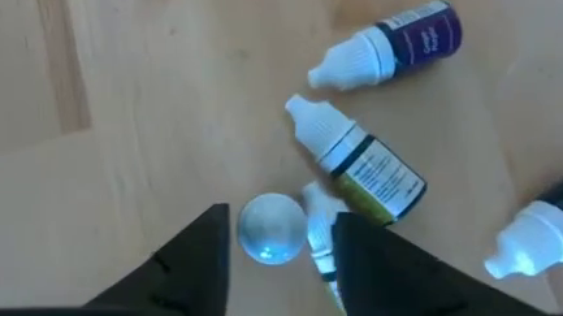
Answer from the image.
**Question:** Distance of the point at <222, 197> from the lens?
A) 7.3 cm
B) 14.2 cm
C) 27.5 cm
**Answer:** B

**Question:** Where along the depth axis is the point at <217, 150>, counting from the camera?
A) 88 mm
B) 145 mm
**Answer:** B

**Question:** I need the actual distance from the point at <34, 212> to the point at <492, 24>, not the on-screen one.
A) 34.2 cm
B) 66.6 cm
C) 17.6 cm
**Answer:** C

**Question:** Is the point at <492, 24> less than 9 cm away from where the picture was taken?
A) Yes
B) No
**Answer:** B

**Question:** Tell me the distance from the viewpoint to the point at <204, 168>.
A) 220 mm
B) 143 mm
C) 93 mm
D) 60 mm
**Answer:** B

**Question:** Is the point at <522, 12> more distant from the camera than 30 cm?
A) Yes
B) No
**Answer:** B

